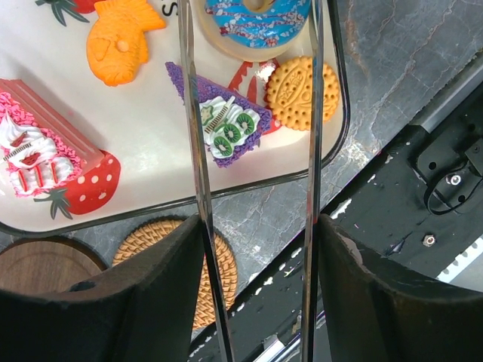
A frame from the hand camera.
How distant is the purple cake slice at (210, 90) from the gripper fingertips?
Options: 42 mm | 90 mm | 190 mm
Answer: 90 mm
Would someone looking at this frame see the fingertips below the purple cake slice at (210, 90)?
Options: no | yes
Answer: yes
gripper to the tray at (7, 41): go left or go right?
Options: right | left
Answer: left
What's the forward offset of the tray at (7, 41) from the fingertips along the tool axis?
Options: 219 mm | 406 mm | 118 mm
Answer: 118 mm
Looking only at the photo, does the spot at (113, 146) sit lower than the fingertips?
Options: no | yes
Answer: no
